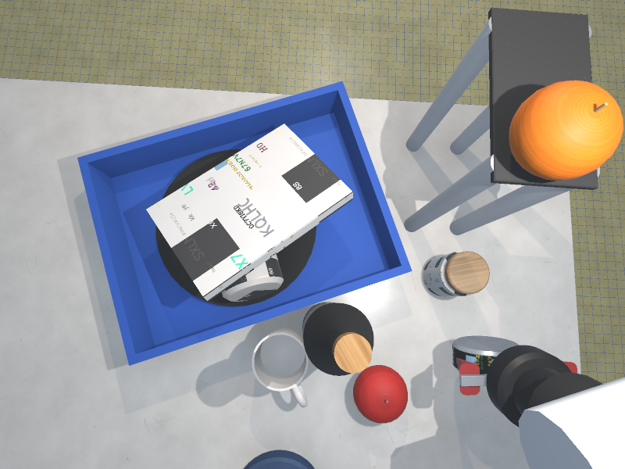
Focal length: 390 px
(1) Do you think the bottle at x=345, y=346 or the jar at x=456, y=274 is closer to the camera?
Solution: the bottle
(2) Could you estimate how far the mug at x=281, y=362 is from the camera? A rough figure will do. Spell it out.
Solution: fifty-nine centimetres
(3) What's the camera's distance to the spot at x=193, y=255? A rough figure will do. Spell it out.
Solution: fifty centimetres
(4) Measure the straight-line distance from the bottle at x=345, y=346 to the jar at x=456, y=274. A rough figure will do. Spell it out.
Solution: twenty-seven centimetres
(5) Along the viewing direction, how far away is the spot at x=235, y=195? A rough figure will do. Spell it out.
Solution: fifty-four centimetres
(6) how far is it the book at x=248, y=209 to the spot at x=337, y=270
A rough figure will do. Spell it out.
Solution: eighteen centimetres
